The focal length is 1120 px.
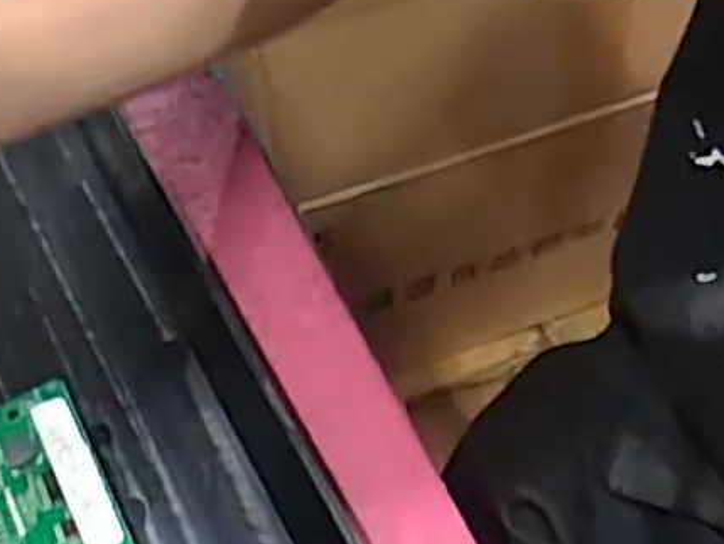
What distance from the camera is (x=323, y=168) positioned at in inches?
26.42

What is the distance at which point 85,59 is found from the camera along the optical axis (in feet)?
0.876

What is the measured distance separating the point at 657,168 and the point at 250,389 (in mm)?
168

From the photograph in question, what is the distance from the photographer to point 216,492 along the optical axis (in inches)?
11.84

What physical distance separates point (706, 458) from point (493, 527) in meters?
0.101

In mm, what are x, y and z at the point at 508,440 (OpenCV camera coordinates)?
(69, 79, 523)

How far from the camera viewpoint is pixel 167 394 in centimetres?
32.5

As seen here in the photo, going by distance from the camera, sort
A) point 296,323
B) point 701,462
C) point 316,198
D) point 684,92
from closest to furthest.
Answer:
point 296,323 < point 684,92 < point 701,462 < point 316,198

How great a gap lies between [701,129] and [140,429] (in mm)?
204

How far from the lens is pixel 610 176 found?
795mm

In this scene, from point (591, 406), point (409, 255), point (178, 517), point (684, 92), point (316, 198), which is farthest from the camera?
point (409, 255)

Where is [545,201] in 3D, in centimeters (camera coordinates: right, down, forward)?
(12.7, -4.8, 78.1)

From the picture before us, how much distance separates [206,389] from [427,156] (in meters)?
0.401

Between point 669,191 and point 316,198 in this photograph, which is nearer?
point 669,191

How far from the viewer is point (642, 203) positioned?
40.1 centimetres

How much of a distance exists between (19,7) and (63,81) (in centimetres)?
2.3

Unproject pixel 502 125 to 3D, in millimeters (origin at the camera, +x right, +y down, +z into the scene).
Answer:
(86, -90, 701)

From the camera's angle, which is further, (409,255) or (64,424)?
(409,255)

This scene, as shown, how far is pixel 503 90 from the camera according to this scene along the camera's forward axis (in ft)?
2.234

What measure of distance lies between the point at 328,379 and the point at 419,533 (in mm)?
53

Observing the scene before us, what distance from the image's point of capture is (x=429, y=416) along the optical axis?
3.020ft

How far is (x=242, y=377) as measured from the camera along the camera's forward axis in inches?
12.50
